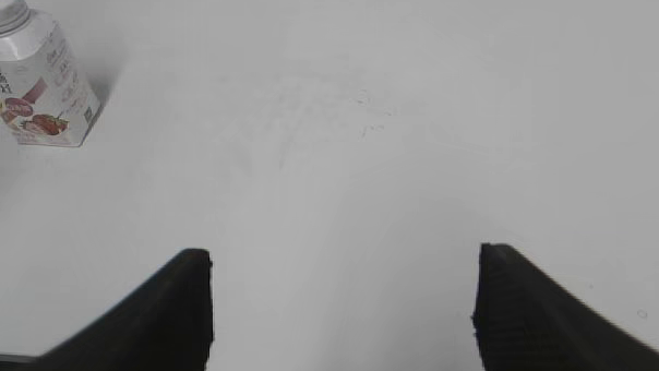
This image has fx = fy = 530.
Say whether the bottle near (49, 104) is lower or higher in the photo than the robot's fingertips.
Higher.
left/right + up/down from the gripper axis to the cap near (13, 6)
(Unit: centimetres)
Left: 21.8 centimetres and up: 2.6 centimetres.
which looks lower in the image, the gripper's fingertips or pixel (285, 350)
Pixel (285, 350).
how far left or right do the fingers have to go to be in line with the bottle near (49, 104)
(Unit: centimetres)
Left: 21.9 centimetres.
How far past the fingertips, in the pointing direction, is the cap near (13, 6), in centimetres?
28.3 centimetres.
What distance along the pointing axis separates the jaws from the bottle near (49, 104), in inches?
11.8 inches.
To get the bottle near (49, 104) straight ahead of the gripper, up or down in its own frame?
Down.
